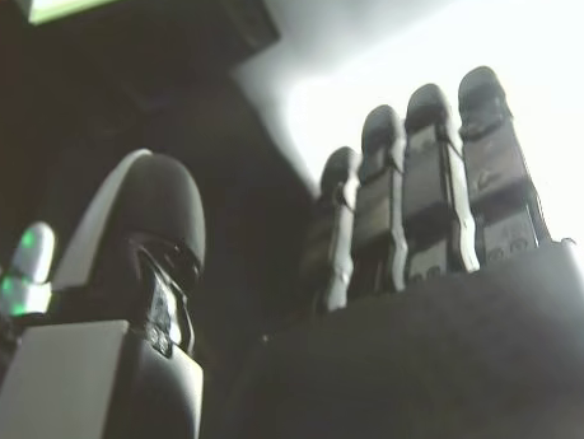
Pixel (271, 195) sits 721 millimetres from the camera.
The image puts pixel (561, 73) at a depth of 358 millimetres.
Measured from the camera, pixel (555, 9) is 338 millimetres away.
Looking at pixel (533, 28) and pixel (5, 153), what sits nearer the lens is pixel (533, 28).
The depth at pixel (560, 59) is 354 millimetres.
